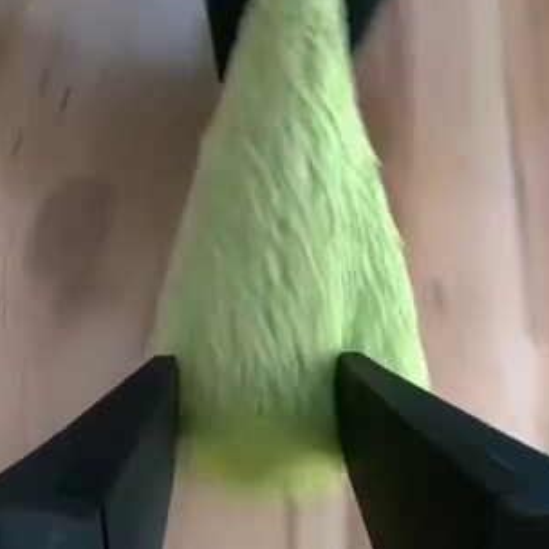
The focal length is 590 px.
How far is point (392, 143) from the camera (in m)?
0.15
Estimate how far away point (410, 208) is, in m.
0.14
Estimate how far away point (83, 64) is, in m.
0.14
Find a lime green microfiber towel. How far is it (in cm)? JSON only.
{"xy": [288, 293], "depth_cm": 10.3}
